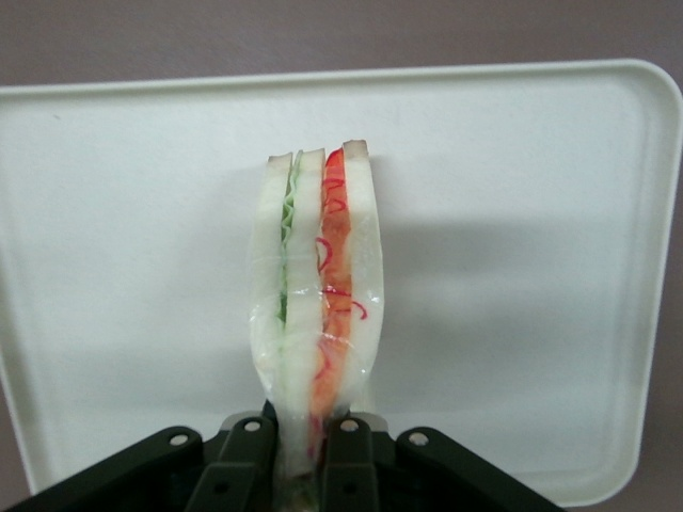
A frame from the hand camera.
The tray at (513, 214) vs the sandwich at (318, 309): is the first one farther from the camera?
yes

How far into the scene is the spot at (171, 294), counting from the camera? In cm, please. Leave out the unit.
23.9

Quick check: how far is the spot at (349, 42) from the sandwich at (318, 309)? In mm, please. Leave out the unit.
149

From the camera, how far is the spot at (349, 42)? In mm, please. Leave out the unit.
211

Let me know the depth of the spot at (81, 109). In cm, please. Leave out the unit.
21.4

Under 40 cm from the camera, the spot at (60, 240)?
yes

